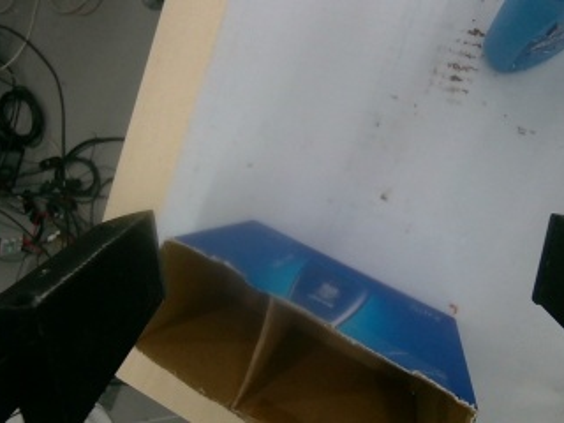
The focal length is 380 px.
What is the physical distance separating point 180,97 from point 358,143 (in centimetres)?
23.1

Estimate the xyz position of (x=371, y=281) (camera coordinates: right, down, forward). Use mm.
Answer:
(93, 73, 394)

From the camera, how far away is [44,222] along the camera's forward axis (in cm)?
139.8

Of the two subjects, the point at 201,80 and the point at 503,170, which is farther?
the point at 201,80

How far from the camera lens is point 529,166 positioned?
347 mm

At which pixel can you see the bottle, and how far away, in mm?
(543,30), 247 mm

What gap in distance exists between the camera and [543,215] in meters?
0.35

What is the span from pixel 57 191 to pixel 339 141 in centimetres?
126.3

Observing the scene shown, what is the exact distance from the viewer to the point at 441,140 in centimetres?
37.1

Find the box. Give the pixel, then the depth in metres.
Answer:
[323,351], 0.406 metres

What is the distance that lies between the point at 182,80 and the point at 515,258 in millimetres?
423

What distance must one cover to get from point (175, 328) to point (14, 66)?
4.760 ft

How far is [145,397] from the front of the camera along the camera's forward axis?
130.7cm

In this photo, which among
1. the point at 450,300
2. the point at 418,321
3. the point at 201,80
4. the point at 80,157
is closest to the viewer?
the point at 418,321

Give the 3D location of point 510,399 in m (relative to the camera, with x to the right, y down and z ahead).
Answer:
(0.234, 0.192, 0.373)

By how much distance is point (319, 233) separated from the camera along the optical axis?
16.59 inches

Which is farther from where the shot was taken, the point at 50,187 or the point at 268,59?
the point at 50,187

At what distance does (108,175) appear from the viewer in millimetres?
1310

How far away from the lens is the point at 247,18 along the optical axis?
0.42 meters
